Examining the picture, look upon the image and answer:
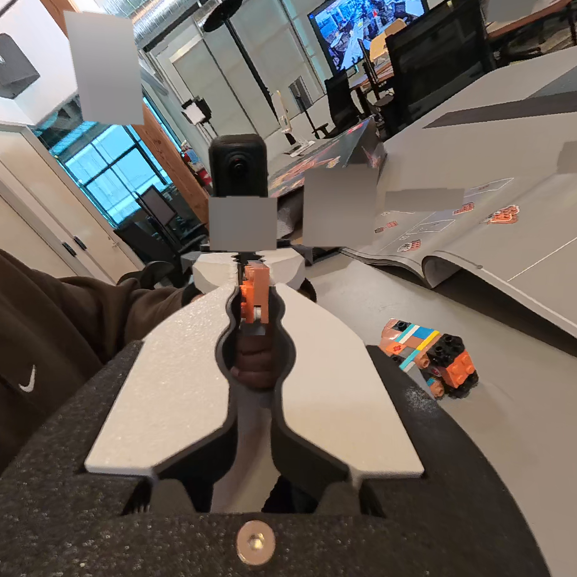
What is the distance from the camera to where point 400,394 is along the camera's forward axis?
82 millimetres

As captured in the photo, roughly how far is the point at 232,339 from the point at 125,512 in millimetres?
54

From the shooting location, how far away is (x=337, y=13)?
5.337 m

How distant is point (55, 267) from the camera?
9.180 ft

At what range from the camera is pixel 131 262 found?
4.142 meters

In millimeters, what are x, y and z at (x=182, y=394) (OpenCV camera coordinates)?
(-25, 25, 75)

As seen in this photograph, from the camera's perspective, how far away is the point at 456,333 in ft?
0.770

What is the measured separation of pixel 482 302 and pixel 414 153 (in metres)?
0.427

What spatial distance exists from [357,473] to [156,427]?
41 mm

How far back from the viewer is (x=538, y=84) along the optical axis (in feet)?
1.780

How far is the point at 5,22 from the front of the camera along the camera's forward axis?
129.80 inches

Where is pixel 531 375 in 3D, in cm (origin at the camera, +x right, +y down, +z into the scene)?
(12.5, 4.7, 18.7)

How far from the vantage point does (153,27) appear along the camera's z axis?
437.1 centimetres

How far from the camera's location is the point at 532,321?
0.214 metres

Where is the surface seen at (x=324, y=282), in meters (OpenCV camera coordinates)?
(0.038, -0.005, 0.396)
